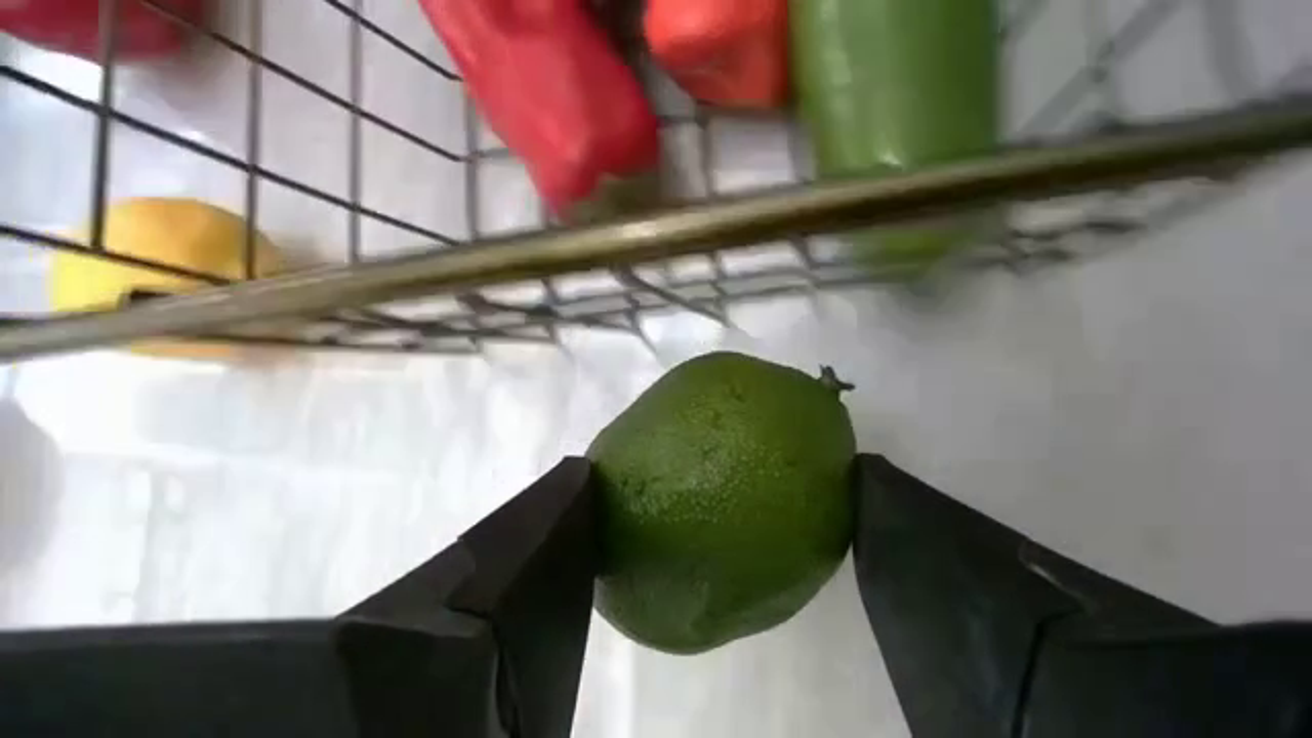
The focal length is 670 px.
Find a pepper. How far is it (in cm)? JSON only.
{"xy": [554, 89], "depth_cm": 17.0}
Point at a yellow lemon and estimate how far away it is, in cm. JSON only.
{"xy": [175, 232], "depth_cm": 19.3}
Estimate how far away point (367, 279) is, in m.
0.084
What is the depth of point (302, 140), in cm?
23.6
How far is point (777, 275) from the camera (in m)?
0.184
